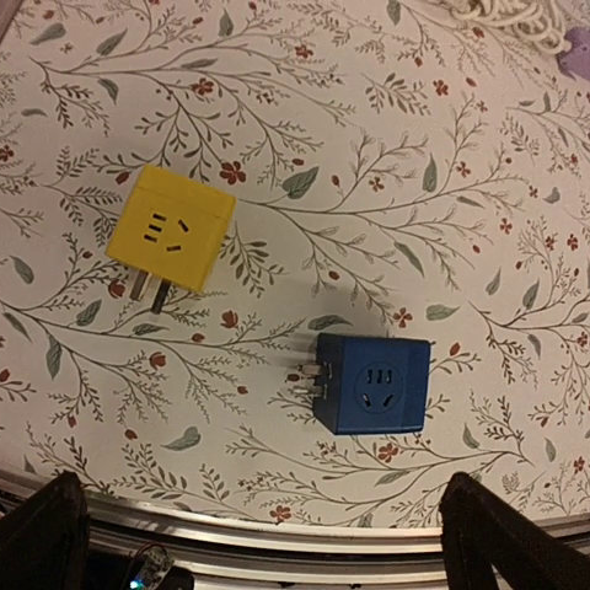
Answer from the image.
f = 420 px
(1) Someone meant to say 'the left one' of the blue cube plug @ x=371, y=380 and the yellow plug @ x=170, y=232, as the camera sees them, but said 'the right one' by mistake. Which did they intend, the blue cube plug @ x=371, y=380 or the yellow plug @ x=170, y=232?
Solution: the yellow plug
(2) Would a rule saying the gripper must be to the left of the yellow plug @ x=170, y=232, in the camera's view, be satisfied?
Solution: no
